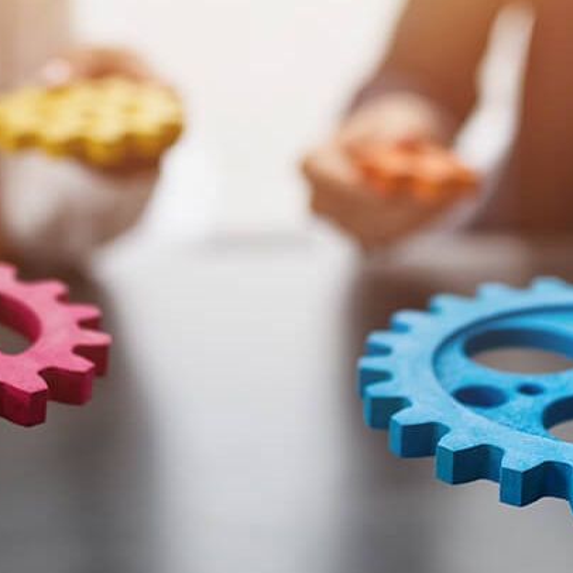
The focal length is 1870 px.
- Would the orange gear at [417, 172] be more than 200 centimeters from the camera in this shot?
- no
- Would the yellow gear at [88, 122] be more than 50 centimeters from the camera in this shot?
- yes
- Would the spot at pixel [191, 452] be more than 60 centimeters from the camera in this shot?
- yes
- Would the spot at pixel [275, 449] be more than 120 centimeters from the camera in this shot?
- no
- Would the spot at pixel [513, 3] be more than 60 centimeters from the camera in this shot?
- yes
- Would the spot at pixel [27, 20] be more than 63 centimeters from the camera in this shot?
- yes
